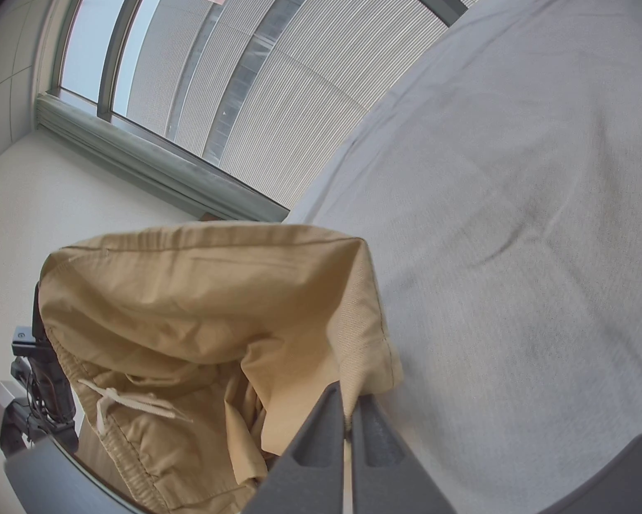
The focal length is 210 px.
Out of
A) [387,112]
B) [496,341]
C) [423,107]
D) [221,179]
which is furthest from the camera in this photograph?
[221,179]

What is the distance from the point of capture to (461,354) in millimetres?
82

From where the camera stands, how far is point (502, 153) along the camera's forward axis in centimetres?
10.6

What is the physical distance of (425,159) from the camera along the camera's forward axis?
0.195 meters

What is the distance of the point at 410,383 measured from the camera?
0.098 m

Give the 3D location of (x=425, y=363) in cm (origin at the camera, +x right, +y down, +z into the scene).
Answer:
(5.4, 5.7, 9.7)

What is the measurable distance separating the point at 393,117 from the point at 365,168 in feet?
0.473

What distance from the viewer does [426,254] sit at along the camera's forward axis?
0.446 ft

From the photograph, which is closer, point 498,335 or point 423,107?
point 498,335

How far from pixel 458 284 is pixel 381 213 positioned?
0.455 ft

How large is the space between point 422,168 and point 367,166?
0.591 feet

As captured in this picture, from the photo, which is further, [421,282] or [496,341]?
[421,282]

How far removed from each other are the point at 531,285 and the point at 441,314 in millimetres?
50

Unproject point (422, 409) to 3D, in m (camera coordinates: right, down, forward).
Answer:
(0.049, 0.076, 0.084)

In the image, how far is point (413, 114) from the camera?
0.953ft

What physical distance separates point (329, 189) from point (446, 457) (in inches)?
21.53

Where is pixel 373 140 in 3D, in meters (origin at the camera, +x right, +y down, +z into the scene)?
(0.106, -0.249, 0.417)

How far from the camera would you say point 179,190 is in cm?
118.4

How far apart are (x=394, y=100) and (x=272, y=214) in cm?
97.1

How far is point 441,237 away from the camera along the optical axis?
0.130 m

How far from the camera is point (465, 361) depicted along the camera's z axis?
0.078 meters

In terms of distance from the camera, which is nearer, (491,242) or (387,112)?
(491,242)

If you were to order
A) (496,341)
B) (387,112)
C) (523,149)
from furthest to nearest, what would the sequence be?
(387,112) > (523,149) > (496,341)
